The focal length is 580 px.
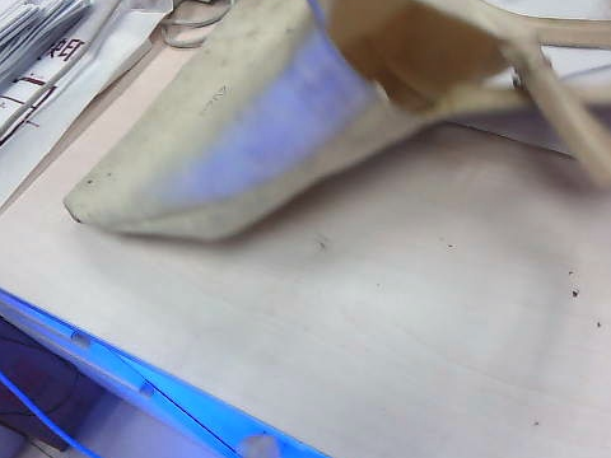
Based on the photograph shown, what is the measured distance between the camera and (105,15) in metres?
0.694

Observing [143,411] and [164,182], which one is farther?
[143,411]

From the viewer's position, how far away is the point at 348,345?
1.229ft

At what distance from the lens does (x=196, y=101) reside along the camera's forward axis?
21.66 inches

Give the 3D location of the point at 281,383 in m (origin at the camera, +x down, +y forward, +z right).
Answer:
(0.100, 0.372, -0.015)

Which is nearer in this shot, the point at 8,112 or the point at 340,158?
the point at 340,158

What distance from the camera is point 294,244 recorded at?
0.443m

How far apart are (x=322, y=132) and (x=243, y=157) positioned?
7.1 centimetres

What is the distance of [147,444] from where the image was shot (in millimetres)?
1255

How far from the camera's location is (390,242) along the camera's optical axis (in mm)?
417

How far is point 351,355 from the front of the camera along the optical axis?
1.210 feet

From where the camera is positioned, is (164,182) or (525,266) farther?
(164,182)

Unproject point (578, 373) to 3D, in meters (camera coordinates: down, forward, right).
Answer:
(0.079, 0.320, 0.150)

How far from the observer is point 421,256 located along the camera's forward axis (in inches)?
15.77

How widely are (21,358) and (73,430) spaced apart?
0.262 metres

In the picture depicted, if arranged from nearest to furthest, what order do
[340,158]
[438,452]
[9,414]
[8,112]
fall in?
[438,452]
[340,158]
[8,112]
[9,414]

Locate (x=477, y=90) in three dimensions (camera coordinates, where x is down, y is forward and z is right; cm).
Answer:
(-8.9, 38.3, 11.2)

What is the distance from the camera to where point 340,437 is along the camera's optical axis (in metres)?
0.337

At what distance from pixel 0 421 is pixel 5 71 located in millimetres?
854

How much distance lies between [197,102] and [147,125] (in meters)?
0.057

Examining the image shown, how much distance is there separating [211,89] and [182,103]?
3.2 cm

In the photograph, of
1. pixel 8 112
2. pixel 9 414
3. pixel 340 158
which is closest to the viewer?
pixel 340 158

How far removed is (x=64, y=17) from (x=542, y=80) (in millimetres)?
594
